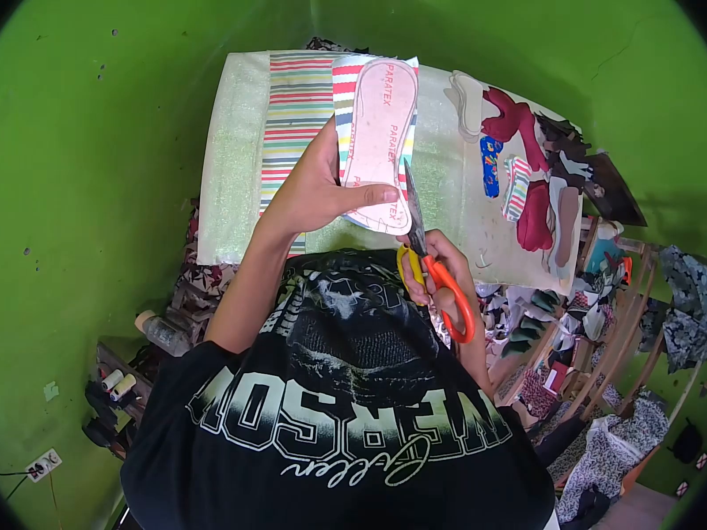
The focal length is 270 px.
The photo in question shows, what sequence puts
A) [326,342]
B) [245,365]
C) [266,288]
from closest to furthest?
[245,365] < [326,342] < [266,288]

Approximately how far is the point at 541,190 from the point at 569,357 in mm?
834

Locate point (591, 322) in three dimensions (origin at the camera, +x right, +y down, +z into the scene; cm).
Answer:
(105.5, 26.0, 83.5)

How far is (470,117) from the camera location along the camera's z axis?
1.979 feet

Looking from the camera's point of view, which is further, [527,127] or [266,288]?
[527,127]

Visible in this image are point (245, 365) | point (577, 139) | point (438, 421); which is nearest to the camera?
point (438, 421)

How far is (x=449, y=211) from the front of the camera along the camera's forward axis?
66.9 centimetres

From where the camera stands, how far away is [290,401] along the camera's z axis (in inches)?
7.63

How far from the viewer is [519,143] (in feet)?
2.118

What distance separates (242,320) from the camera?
30.3 centimetres

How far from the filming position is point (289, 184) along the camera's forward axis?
0.771 feet

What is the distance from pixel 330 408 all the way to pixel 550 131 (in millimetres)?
900

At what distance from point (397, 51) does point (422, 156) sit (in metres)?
1.138

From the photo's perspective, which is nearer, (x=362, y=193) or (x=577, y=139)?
(x=362, y=193)

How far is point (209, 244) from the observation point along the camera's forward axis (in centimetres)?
63.8

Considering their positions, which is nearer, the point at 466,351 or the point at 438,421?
the point at 438,421

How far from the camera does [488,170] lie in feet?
2.132

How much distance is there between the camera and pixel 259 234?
259mm

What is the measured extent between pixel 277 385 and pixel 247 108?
2.145ft

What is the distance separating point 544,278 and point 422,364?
71.7 centimetres

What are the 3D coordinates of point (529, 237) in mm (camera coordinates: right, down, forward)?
(518, -78, 679)

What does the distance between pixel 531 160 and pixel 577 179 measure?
189 millimetres

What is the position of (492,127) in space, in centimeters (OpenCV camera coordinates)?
(39.6, -38.9, 62.8)
